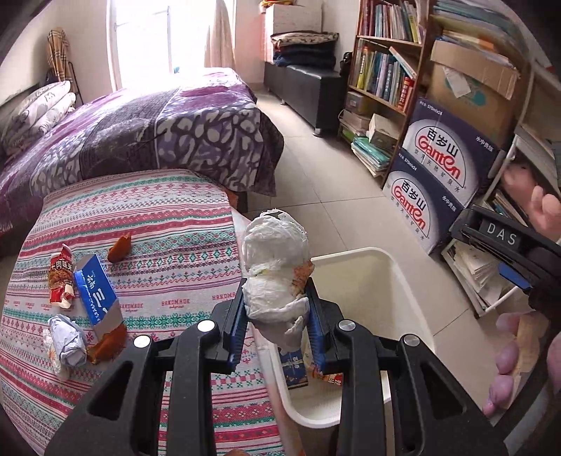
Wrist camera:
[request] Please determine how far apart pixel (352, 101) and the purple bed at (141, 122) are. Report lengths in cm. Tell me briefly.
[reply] Close to 99.0cm.
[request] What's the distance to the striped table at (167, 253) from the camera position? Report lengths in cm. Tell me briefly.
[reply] I'd say 29.4cm.
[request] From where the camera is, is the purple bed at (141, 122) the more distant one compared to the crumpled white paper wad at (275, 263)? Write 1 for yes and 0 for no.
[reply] 1
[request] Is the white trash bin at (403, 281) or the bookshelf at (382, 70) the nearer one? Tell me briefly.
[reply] The nearer one is the white trash bin.
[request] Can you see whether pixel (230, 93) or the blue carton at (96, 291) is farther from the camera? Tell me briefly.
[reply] Pixel (230, 93) is deeper.
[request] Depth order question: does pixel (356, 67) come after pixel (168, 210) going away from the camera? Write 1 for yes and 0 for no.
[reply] 1
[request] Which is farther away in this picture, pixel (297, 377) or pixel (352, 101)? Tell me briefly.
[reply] The more distant is pixel (352, 101).
